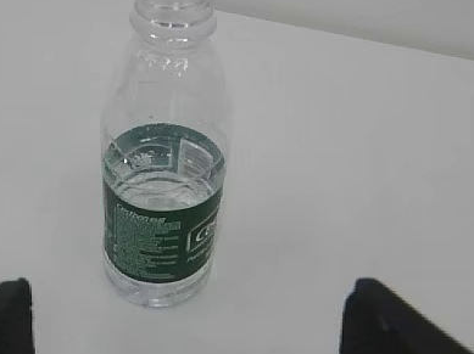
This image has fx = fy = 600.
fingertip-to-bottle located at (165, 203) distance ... 144 mm
